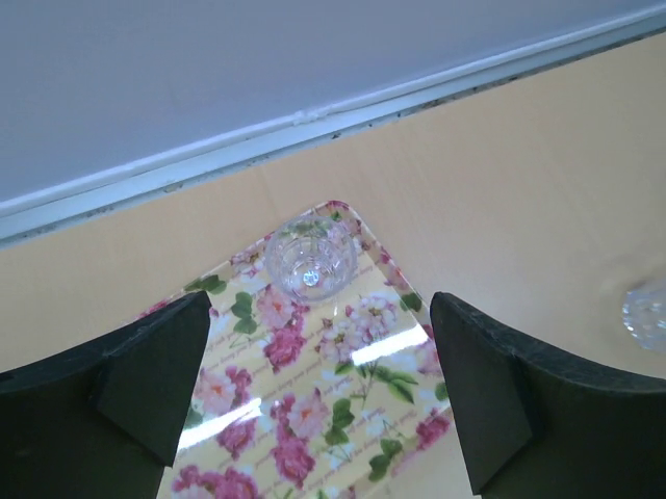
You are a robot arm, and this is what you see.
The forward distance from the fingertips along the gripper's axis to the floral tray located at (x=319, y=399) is 3.4 cm.
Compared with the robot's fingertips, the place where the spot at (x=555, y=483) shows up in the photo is lower.
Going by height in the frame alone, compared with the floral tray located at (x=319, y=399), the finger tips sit higher.
